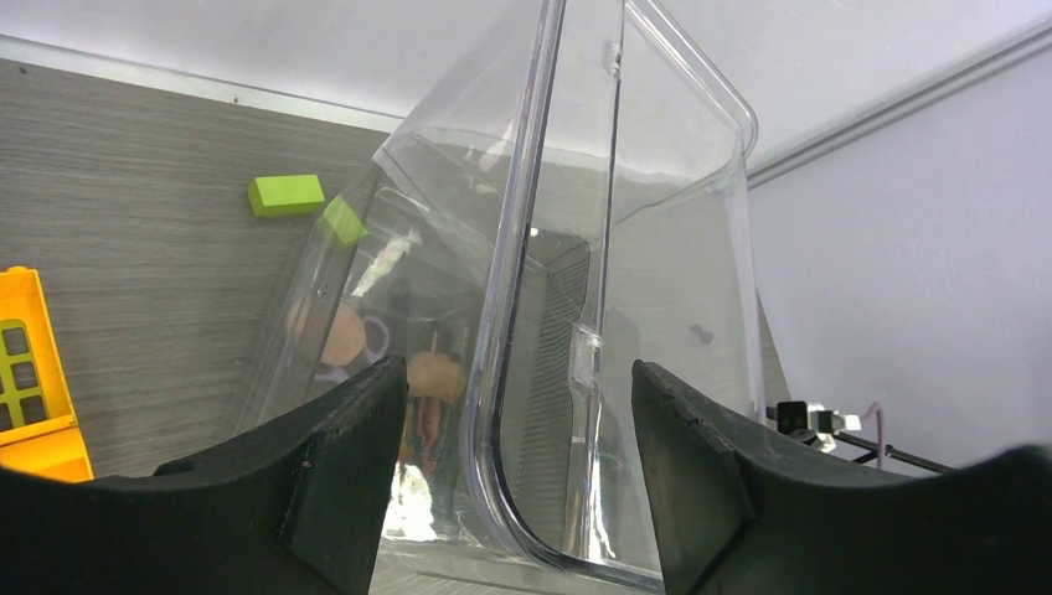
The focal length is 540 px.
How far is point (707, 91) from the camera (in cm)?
28.0
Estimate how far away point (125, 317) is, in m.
0.351
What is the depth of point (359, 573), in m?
0.107
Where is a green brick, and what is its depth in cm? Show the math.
Location: (283, 195)
Edges: (250, 197), (323, 194)
Size in the image = sqrt((323 - 250)**2 + (197 - 194)**2) = 73 px
True size ~ 5.5 cm
Depth = focal length * true size / size in the image = 540 * 5.5 / 73 = 40.7 cm
